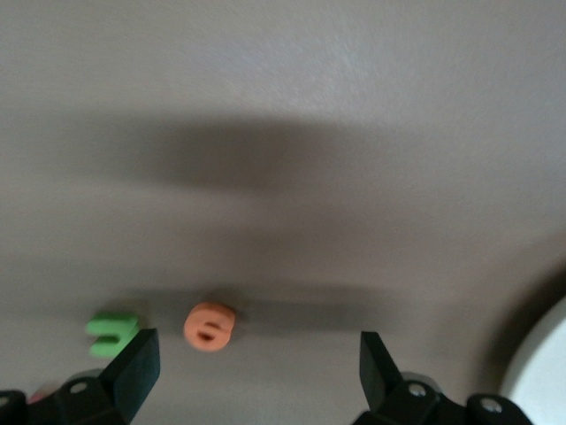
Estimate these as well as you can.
* **depth at the surface at x=164, y=175:** 166 millimeters
* **camera-nearest of the beige plate at x=544, y=382 and the surface at x=275, y=107:** the surface at x=275, y=107
* **the surface at x=206, y=58 depth (from camera):** 152 millimeters
* **farther from camera (the surface at x=83, y=34 vs the surface at x=263, y=298):** the surface at x=263, y=298
* **the surface at x=432, y=76 depth value:** 154 millimeters
* **depth at the surface at x=210, y=202:** 170 millimeters
* **the beige plate at x=544, y=382 distance from the surface at x=164, y=175:** 235 millimeters
